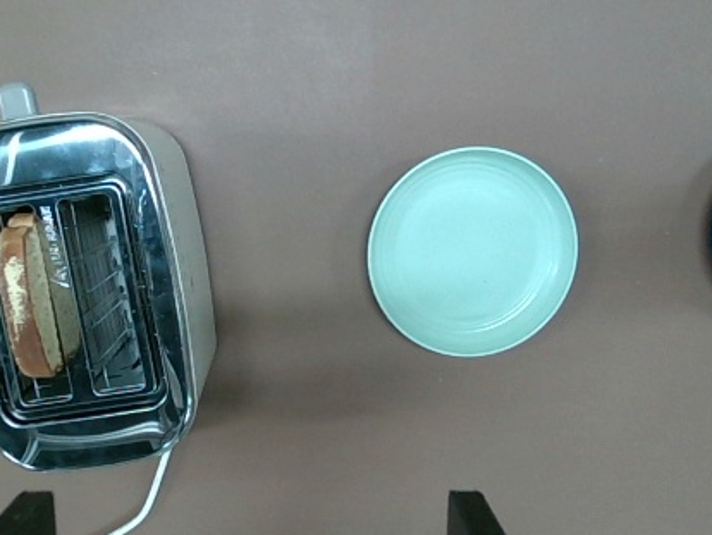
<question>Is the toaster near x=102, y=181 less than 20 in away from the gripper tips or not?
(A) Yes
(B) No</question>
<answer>A</answer>
